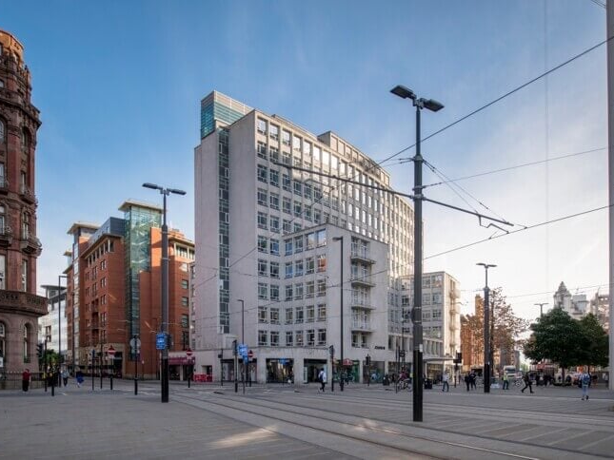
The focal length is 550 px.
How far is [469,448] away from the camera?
1181cm

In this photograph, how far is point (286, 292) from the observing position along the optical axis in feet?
244

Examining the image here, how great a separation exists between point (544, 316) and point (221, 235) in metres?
42.8

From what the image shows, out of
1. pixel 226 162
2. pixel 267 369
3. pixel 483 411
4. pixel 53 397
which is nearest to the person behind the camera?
pixel 483 411

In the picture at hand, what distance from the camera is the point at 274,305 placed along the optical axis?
73986 mm

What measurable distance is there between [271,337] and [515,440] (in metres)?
61.2

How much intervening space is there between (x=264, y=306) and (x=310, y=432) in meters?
58.4

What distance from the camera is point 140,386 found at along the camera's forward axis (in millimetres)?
54943

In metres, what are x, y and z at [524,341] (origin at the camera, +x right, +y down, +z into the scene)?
(30.49, 15.64, 76.67)

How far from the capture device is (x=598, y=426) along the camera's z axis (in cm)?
1617

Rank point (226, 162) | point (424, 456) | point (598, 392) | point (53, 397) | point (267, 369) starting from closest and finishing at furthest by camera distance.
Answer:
1. point (424, 456)
2. point (53, 397)
3. point (598, 392)
4. point (267, 369)
5. point (226, 162)

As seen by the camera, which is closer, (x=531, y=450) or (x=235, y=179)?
(x=531, y=450)

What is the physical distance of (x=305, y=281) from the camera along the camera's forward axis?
2827 inches

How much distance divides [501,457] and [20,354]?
4244 cm

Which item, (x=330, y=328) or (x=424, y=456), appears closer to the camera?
(x=424, y=456)

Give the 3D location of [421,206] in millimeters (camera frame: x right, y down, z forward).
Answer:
(3805, -779, 18248)

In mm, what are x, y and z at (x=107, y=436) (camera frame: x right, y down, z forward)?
(-4988, 5164, 13639)

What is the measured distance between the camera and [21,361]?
43515 millimetres

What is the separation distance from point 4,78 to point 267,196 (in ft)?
120

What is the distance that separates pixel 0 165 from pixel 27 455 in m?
39.6

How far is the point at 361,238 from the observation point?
240ft

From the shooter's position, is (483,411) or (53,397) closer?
(483,411)

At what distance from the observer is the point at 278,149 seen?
7742 cm
